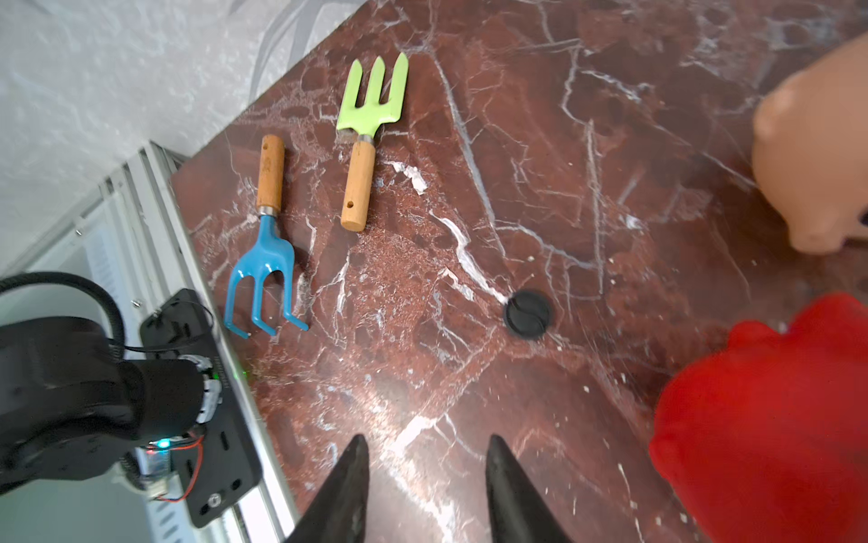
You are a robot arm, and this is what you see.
I need the approach-axis distance from the fingertips to the black plug seen at column 527, row 314. Answer in inches. Approximately 5 inches.
In which lateral direction, left or right, does the red pig seen at column 760, row 414 sit relative to the gripper? Right.
Camera view: the black plug seen at column 527, row 314 left or right of the gripper? Right.
From the fingertips, how far forward (along the gripper axis) is the red pig seen at column 760, row 414? Answer in inches. Approximately 1 inch.
